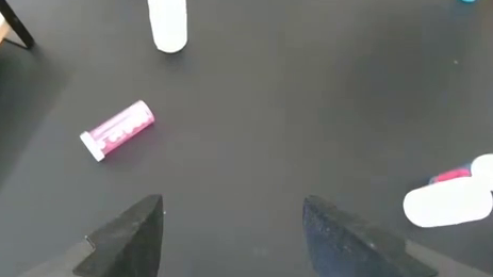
**Question:** If a person described the pink bottle at (101, 140) as being to the left of the white cap at (490, 168) here, did they get it right?
**Answer:** Yes

**Question:** If this camera image were flipped horizontally twice, which side of the pink bottle at (101, 140) would the white cap at (490, 168) be on: left or right?
**Answer:** Right

